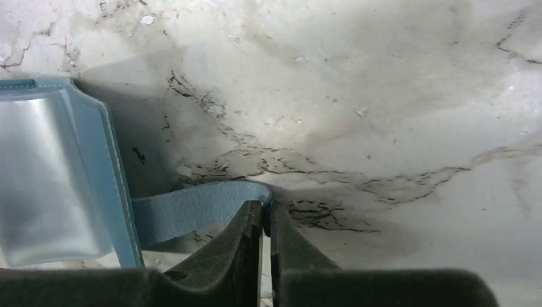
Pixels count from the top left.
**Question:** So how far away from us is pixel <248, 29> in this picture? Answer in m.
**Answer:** Roughly 0.128 m.

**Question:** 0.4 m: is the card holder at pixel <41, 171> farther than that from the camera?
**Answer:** nope

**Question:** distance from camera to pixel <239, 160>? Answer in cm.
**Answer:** Its depth is about 15.1 cm.

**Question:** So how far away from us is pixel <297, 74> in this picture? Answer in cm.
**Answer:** Roughly 12.7 cm.

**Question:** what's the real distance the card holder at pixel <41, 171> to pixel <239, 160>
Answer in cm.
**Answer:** Approximately 10.6 cm.

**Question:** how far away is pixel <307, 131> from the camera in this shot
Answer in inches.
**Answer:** 5.3 in or so.

